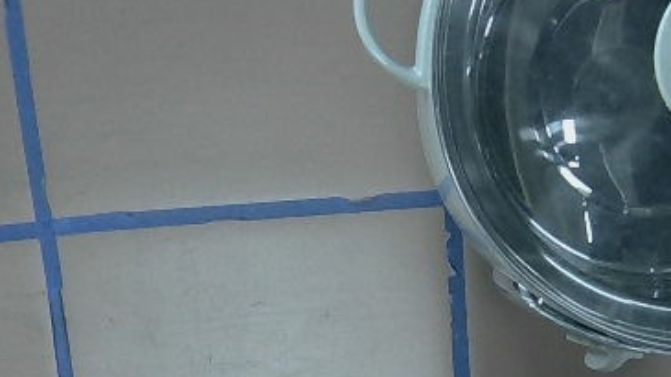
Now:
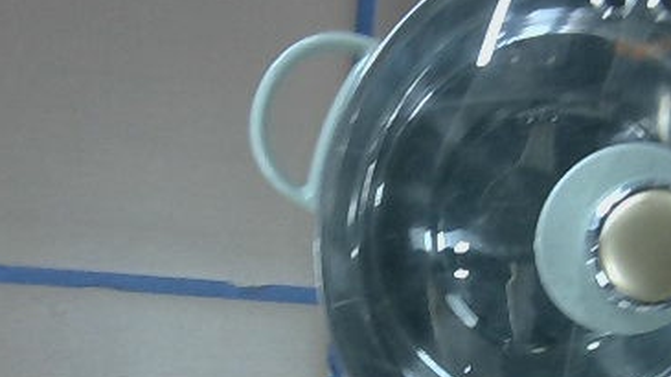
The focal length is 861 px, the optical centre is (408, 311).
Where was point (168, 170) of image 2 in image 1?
[270, 95]
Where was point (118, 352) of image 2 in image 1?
[249, 279]
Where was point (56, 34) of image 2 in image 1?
out of view
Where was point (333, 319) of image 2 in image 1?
[460, 187]
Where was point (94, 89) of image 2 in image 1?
[190, 28]
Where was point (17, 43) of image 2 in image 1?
out of view
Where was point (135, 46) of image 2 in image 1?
out of view
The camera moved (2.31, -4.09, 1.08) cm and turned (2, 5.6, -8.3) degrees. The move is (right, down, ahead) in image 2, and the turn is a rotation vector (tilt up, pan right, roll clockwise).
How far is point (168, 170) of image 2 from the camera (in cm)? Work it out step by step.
In image 1: (270, 95)
Lens distortion: small
With the camera's turn undone = (270, 95) rotated by (-2, -5.6, 8.3) degrees = (215, 99)
Shift in y = 99 − 170 = -71 px
Pixels from centre = 99 − 311 = -212 px
Depth = (focal length × move down − pixels from centre × move ahead) / shift = (861 × (-4.09) − (-212) × 1.08) / (-71) = (-3521.49 − (-228.96)) / (-71) = -3292.53 / (-71) = 46.4 cm
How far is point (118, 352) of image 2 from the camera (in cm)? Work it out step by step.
In image 1: (249, 279)
Lens distortion: small
With the camera's turn undone = (249, 279) rotated by (-2, -5.6, 8.3) degrees = (165, 279)
Shift in y = 279 − 352 = -73 px
Pixels from centre = 279 − 311 = -32 px
Depth = (focal length × move down − pixels from centre × move ahead) / shift = (861 × (-4.09) − (-32) × 1.08) / (-73) = (-3521.49 − (-34.56)) / (-73) = -3486.93 / (-73) = 47.8 cm
